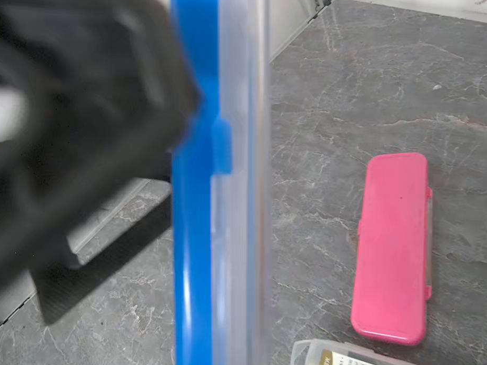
Operator: What is the length of the pink case at its widest or tallest, whichever is longer? (in centimetres)
Robot: ~15.5 centimetres
Operator: Where along the depth axis is the pink case, counting from the camera? (in centimetres)
Robot: ~28.9 centimetres
